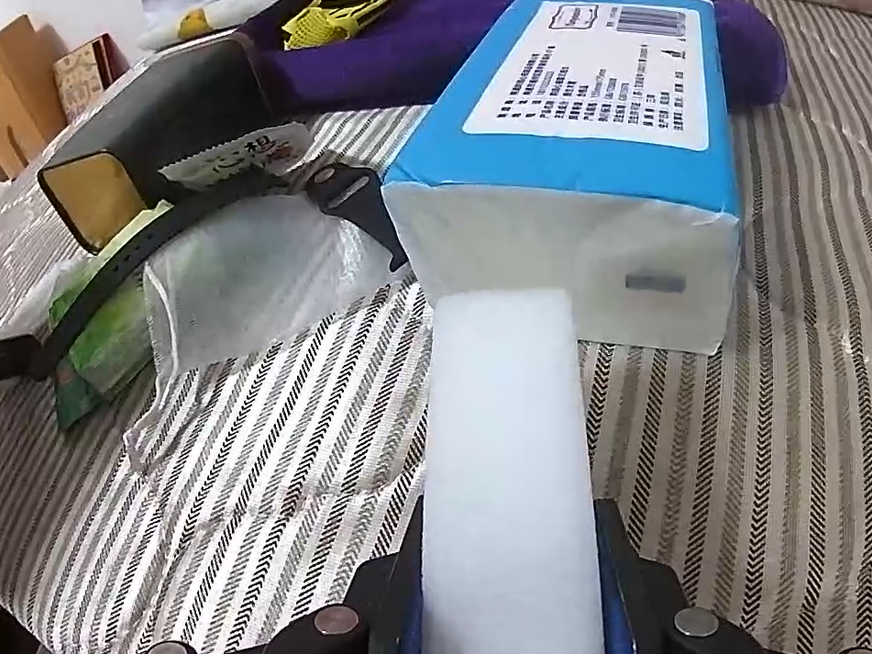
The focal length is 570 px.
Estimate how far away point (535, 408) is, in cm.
10.1
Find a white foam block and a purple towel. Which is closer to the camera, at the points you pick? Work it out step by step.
White foam block: at (513, 593), depth ~ 8.6 cm
Purple towel: at (405, 58), depth ~ 25.2 cm
Depths: 8.6 < 25.2
Closer: white foam block
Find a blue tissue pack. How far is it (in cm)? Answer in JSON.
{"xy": [574, 158], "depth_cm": 12.7}
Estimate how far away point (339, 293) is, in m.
0.195
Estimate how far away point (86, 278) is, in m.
0.183
